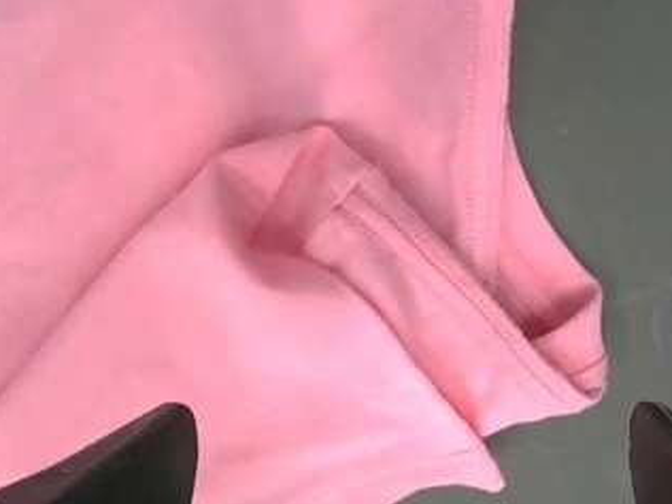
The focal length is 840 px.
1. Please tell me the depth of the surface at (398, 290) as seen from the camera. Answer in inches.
9.0 in.
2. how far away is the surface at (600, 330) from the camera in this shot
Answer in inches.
9.6 in.
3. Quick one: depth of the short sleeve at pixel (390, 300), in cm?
22.8 cm.
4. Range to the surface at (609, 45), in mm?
225 mm.
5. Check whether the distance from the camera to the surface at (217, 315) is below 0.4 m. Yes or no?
Yes.
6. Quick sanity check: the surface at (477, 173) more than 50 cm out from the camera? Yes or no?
No.
